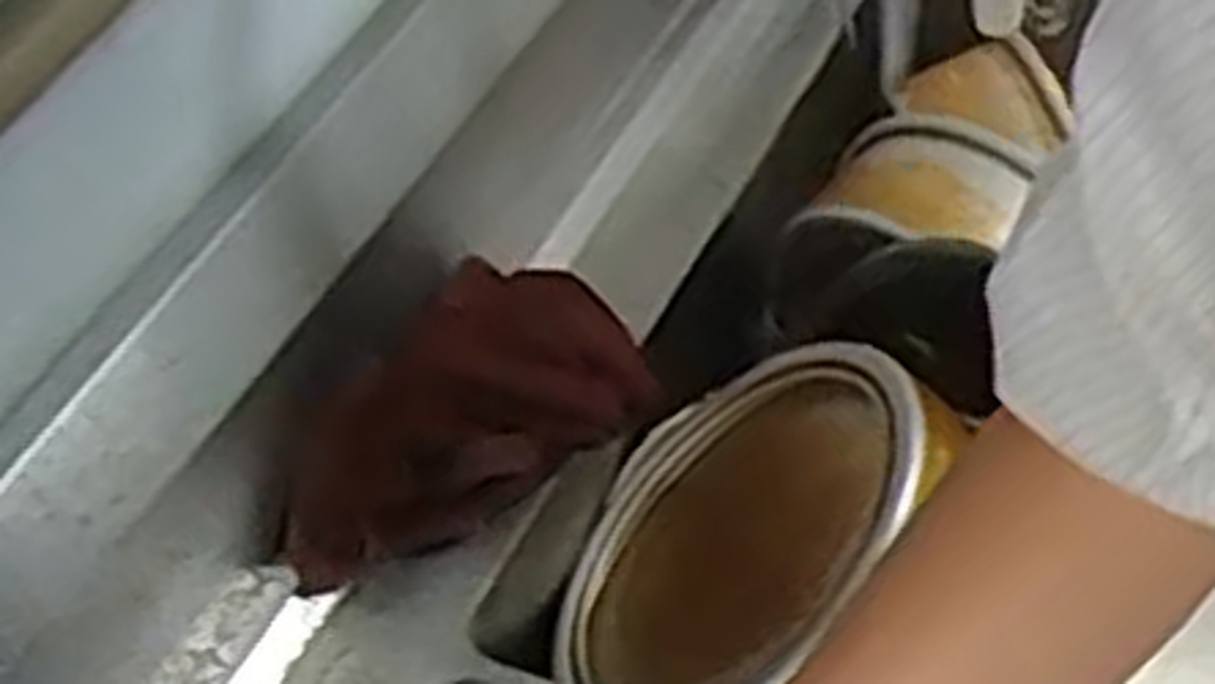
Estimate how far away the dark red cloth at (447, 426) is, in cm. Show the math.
Edge pixels: (279, 547), (625, 323)
Actual size ≈ 16.7 cm
Size in the image = √((625 − 279)² + (547 − 323)²) = 412 px
Focal length ≈ 1760 px
Depth = focal length × actual size ÷ size in the image = 1760 × 16.7 ÷ 412 = 71.3 cm
